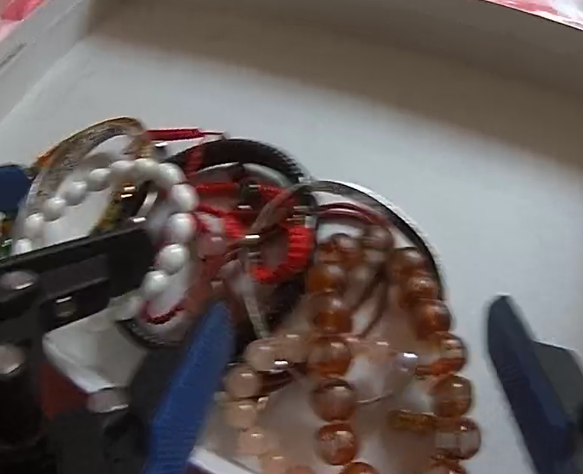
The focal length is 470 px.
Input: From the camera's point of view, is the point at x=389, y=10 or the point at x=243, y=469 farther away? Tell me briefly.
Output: The point at x=389, y=10, by depth.
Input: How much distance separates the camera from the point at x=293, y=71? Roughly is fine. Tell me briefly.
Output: 20 centimeters or so.
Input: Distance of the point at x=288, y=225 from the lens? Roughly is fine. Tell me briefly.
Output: The point at x=288, y=225 sits about 13 centimeters away.
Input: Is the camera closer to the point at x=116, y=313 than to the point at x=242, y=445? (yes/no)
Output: No.
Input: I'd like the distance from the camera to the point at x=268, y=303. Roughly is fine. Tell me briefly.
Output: 13 centimeters, roughly.
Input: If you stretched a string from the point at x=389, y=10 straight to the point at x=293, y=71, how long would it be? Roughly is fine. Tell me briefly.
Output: It comes to 5 centimeters.
